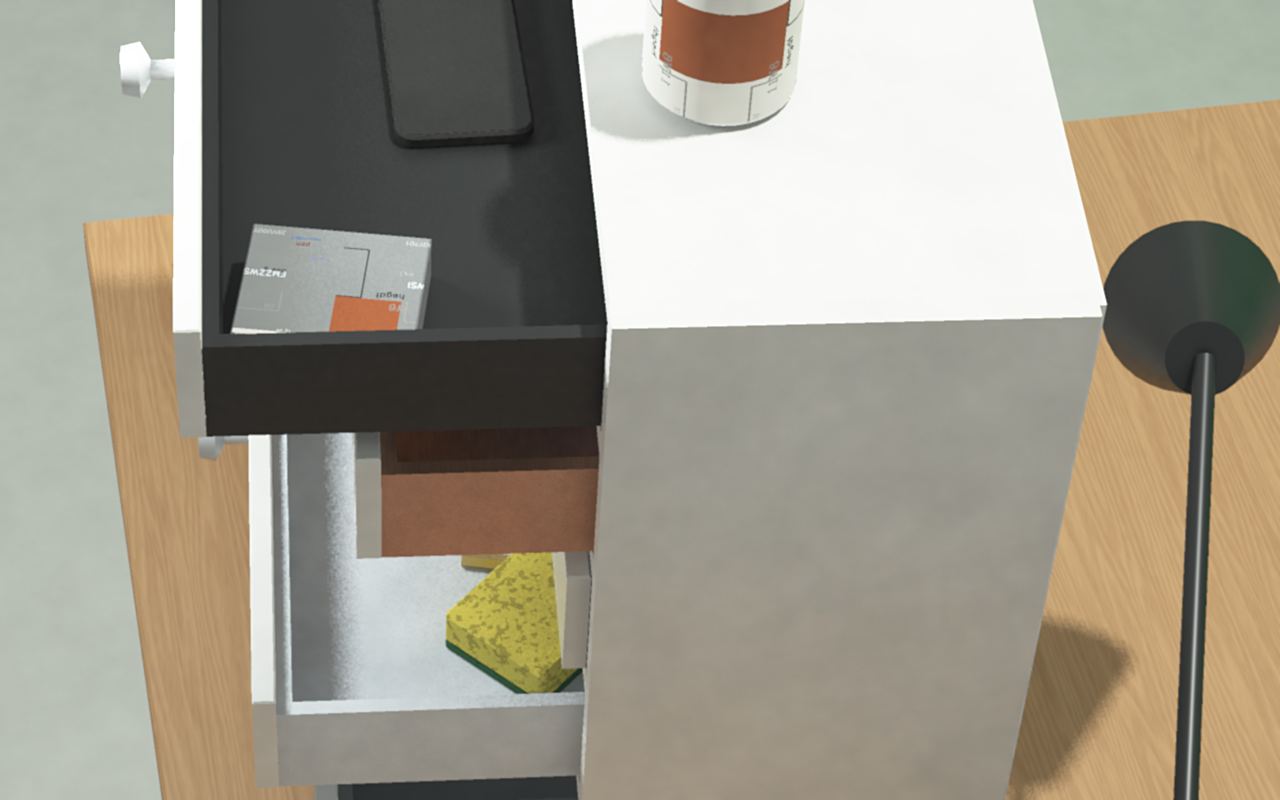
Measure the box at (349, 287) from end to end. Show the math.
Real span ≈ 8.8 cm
Opposite edges: (242, 278), (427, 294)
Span in the image = √((427 − 242)² + (294 − 278)²) = 186 px
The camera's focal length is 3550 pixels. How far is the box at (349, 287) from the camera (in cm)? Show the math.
Distance from the camera = focal length × real span / span in the image = 3550 × 8.8 / 186 = 168.0 cm
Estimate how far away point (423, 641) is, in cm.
190.9
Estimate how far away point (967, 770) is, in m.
1.840
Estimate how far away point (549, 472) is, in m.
1.682
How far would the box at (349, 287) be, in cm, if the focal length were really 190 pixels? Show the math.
Distance from the camera = focal length × real span / span in the image = 190 × 8.8 / 186 = 9.0 cm
